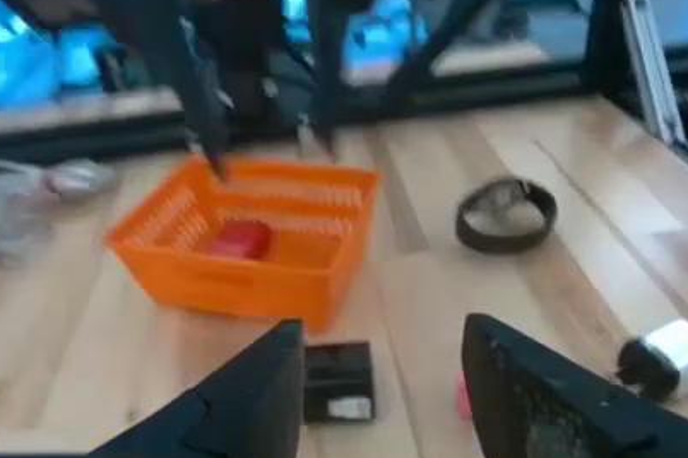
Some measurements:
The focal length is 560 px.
1. Measured only along the gripper's pointing direction, how far away from the fingertips is the orange tray at (x=242, y=241)?
~27.4 cm
2. Gripper needs to go left or right to reach the orange tray at (x=242, y=241)?
left
